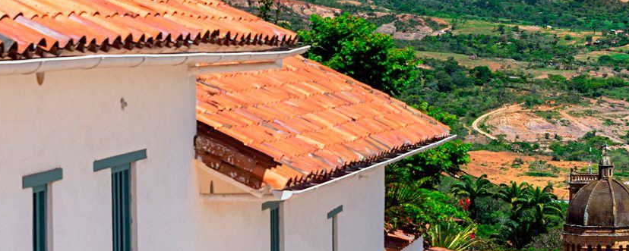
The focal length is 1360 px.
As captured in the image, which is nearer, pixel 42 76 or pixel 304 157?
pixel 42 76

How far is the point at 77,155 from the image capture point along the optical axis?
6.78 m

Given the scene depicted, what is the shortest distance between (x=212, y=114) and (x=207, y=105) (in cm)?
30

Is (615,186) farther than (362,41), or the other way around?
(615,186)

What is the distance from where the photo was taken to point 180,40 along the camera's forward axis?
7240mm

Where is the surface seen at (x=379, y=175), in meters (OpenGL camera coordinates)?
(0.64, -0.50, -13.52)

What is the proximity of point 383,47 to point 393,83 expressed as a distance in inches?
31.4

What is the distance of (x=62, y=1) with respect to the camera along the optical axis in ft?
22.2

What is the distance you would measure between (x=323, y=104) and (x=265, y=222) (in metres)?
1.98

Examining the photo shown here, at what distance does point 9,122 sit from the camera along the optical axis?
19.7 ft

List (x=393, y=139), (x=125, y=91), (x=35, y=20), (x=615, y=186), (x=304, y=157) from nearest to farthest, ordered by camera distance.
(x=35, y=20) < (x=125, y=91) < (x=304, y=157) < (x=393, y=139) < (x=615, y=186)

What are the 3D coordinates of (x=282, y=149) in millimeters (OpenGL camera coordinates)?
(-213, -160, -8935)

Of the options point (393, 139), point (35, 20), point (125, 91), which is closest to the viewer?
point (35, 20)

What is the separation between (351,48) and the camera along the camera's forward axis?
94.6 ft

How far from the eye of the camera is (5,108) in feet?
19.6

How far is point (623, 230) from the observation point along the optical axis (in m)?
77.3

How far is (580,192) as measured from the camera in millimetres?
79483

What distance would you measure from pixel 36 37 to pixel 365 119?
20.5 ft

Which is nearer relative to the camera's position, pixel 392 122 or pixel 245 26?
pixel 245 26

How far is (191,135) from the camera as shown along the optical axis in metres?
8.46

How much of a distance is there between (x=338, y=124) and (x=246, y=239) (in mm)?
1816

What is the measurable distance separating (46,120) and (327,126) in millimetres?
4393

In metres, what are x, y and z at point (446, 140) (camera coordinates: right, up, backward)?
(1.25, -0.15, -13.03)
